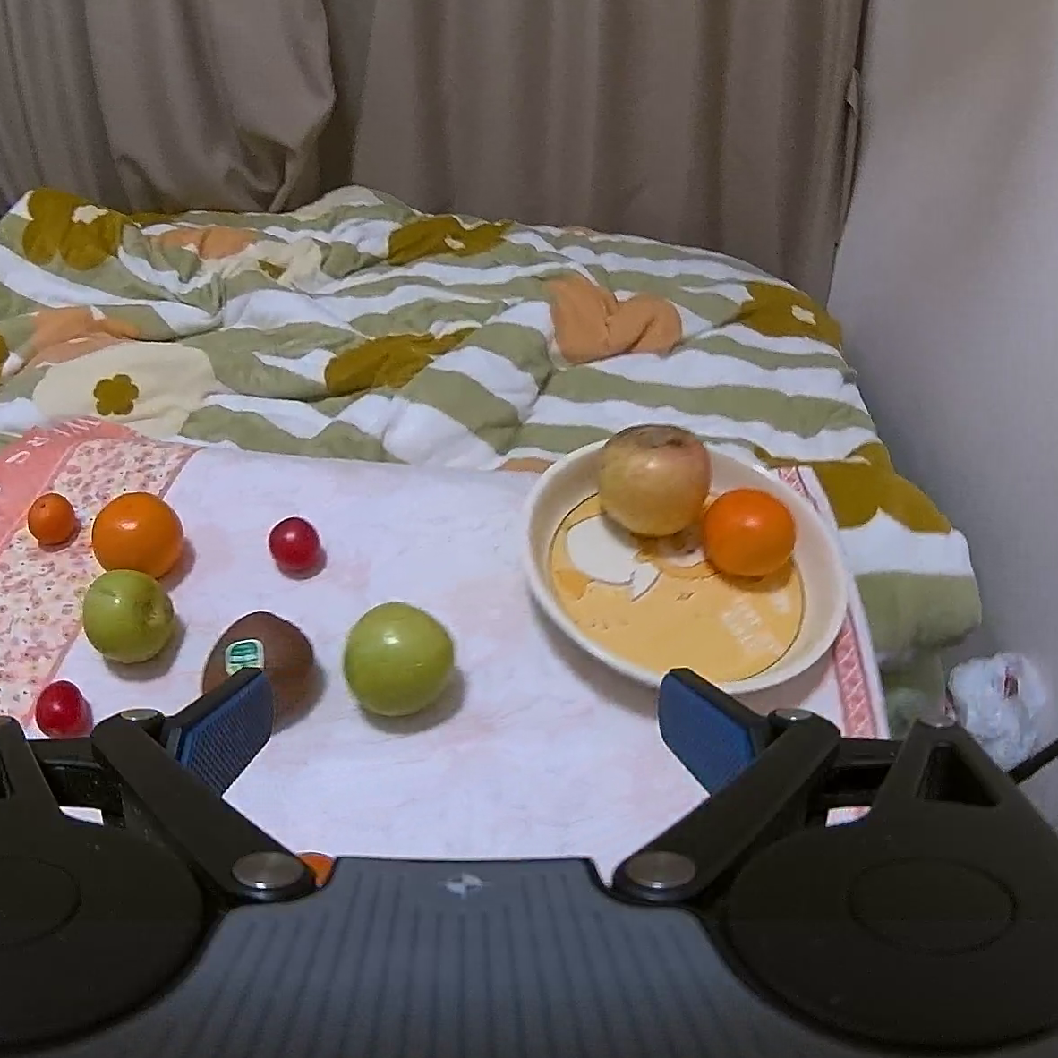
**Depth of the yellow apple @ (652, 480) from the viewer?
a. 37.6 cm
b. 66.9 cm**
a

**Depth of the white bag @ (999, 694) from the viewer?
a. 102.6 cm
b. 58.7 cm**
b

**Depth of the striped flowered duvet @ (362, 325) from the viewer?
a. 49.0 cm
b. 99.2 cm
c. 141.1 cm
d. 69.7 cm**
b

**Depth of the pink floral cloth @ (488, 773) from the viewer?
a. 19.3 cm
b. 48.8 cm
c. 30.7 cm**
c

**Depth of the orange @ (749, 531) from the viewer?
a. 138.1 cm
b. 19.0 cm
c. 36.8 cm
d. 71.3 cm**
c

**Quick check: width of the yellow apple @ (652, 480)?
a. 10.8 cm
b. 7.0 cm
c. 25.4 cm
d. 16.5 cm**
b

